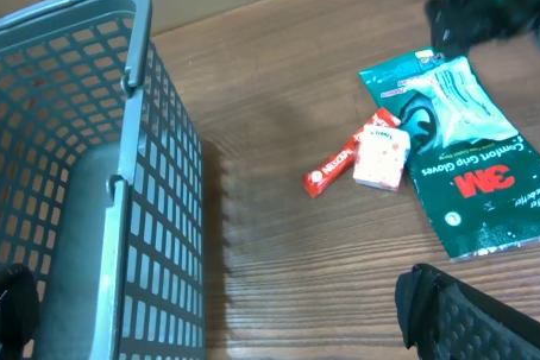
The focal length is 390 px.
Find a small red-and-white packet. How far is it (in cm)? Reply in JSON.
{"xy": [384, 141], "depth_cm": 48.1}
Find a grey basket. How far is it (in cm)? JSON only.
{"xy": [44, 120], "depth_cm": 58.5}
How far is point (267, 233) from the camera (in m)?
0.511
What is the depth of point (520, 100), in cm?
48.6
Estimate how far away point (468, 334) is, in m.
0.073
